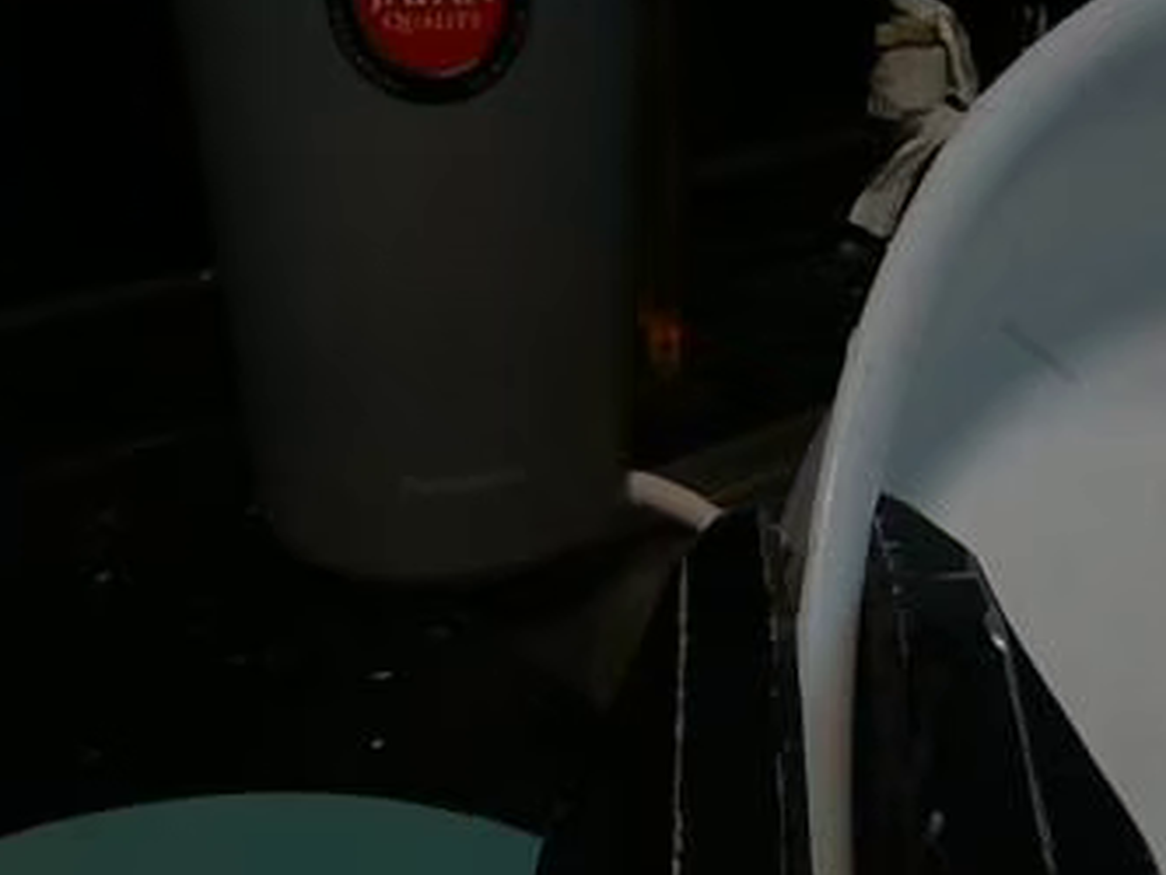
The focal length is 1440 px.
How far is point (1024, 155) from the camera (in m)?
0.102
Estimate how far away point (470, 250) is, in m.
0.371
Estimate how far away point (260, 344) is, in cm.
39.2
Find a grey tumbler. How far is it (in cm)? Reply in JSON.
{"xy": [400, 36], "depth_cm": 33.8}
